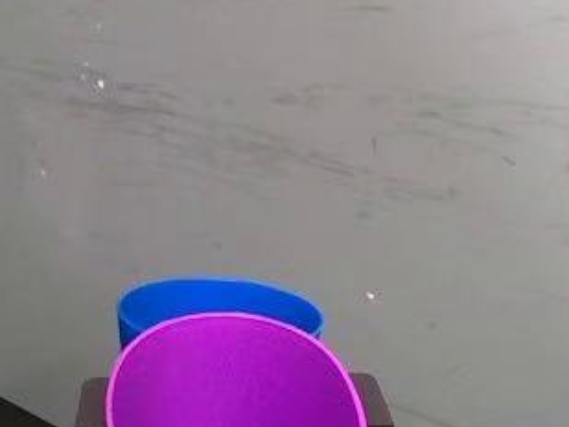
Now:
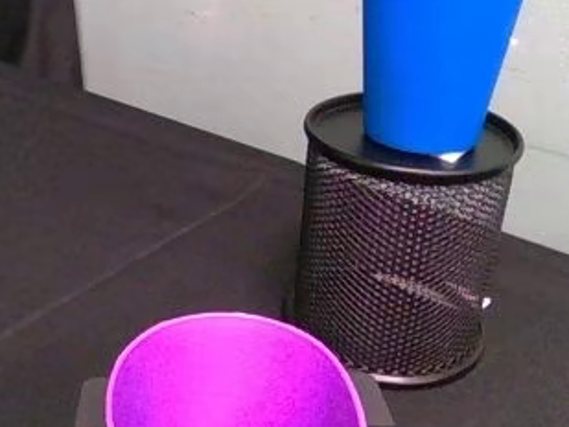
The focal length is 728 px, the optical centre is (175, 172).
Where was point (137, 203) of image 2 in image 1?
out of view
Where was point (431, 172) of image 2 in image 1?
out of view
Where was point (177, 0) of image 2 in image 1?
[39, 217]
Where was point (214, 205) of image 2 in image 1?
out of view
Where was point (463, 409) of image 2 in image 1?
out of view
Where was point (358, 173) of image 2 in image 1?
out of view
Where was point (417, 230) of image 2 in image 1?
out of view
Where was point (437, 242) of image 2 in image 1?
out of view
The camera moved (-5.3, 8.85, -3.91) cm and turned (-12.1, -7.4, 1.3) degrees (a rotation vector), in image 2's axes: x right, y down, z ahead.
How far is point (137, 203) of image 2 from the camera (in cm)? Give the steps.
In image 1: out of view, so can't triangulate
Estimated depth ≈ 44.3 cm
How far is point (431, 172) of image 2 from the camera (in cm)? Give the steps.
In image 1: out of view, so can't triangulate
Estimated depth ≈ 25.5 cm
